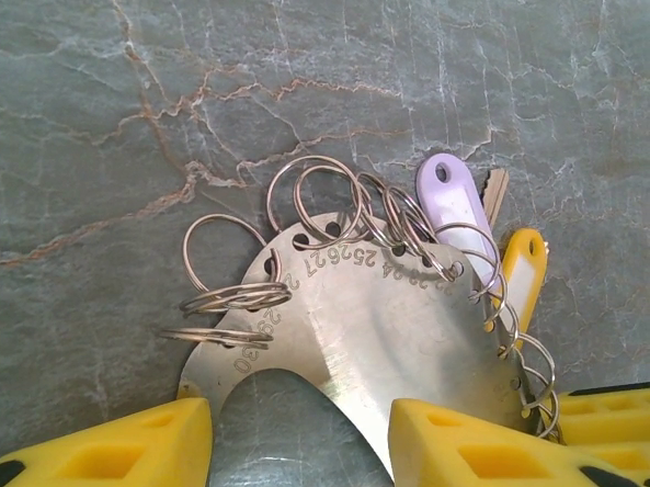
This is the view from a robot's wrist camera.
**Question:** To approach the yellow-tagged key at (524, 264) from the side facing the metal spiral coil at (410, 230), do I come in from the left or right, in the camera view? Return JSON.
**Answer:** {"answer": "left"}

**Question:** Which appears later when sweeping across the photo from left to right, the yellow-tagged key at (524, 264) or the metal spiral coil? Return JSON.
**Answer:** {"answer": "the yellow-tagged key"}

